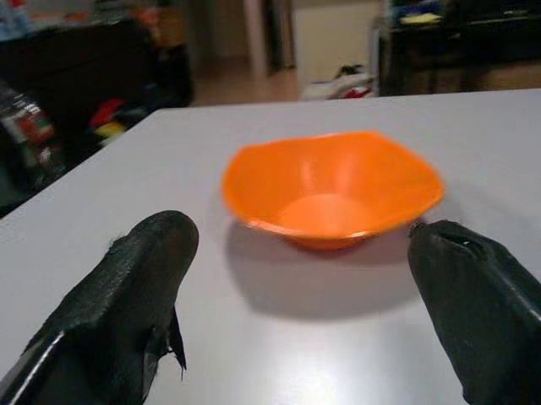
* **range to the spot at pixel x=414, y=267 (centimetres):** 10.0
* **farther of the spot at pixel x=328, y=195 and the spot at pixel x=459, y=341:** spot at pixel x=328, y=195
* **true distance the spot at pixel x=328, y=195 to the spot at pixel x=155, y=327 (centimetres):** 31.1
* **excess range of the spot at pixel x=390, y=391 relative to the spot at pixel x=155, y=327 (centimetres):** 12.3
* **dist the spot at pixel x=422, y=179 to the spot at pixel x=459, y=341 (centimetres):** 23.8
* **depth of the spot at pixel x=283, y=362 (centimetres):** 22.2
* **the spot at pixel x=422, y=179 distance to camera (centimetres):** 29.5
